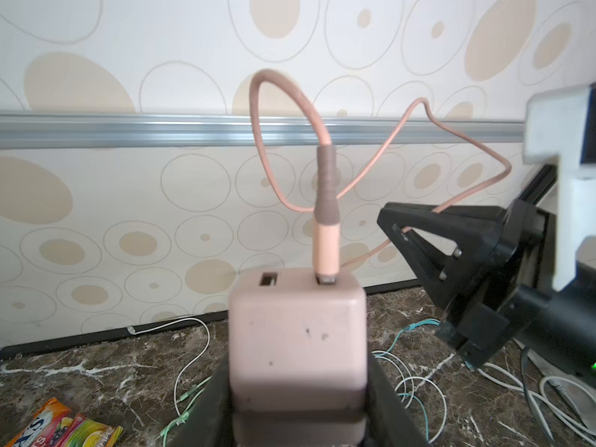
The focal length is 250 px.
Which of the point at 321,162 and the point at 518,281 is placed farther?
the point at 518,281

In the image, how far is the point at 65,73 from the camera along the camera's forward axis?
0.272 m

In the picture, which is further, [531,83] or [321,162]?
[531,83]

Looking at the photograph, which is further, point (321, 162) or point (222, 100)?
point (222, 100)

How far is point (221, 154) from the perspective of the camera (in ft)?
1.242

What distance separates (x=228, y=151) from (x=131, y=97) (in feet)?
0.425

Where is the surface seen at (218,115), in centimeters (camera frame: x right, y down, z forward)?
(-10.7, -13.5, 33.3)

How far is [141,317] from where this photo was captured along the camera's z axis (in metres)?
0.559

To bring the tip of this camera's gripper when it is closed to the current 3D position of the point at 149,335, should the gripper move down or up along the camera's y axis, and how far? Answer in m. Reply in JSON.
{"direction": "down", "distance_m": 0.173}

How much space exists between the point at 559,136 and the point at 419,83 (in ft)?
1.048

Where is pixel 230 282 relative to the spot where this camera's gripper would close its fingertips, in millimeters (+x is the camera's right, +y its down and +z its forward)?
(-153, 75, 478)

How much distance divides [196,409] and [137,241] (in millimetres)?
454

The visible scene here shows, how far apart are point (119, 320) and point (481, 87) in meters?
0.817

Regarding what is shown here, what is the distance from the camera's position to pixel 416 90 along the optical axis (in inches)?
15.33

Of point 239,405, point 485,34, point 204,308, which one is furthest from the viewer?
point 204,308

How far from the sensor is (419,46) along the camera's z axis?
34.8 cm

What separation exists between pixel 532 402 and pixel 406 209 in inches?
25.25

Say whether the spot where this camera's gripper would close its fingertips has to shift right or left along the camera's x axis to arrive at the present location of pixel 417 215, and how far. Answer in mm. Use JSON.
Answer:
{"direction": "right", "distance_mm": 89}

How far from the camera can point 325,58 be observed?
329mm

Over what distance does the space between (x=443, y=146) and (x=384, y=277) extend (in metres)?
0.374

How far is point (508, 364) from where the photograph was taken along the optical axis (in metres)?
0.585

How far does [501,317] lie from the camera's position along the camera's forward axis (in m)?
0.134

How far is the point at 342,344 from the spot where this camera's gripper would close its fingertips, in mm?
33

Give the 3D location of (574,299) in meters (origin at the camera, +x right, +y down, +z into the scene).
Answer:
(0.148, 0.038, 0.135)

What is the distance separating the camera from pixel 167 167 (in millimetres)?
371

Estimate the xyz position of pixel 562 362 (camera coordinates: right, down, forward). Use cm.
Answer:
(14.9, 7.3, 14.2)

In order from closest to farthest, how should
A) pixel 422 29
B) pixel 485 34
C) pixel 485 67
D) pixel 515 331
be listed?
pixel 515 331, pixel 422 29, pixel 485 34, pixel 485 67
